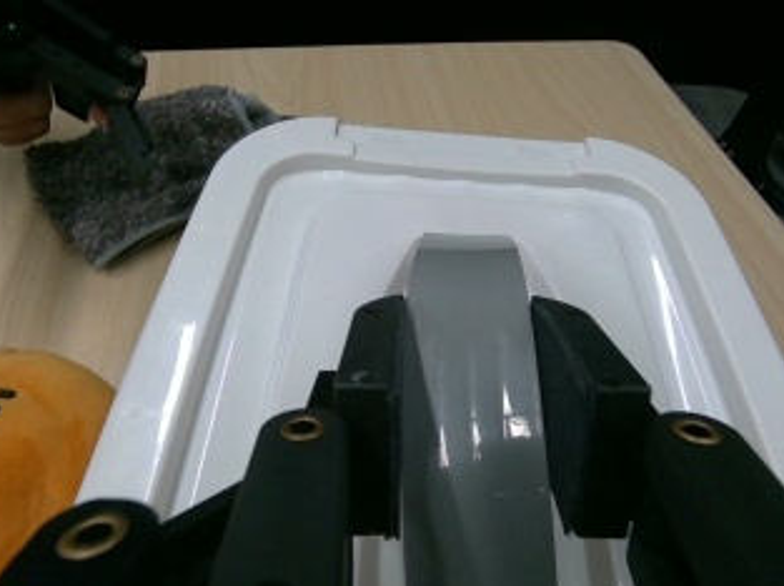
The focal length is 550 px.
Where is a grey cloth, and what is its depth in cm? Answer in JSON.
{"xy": [113, 209], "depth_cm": 33.5}
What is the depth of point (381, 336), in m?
0.087
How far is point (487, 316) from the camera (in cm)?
10.2
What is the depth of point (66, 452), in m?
0.178
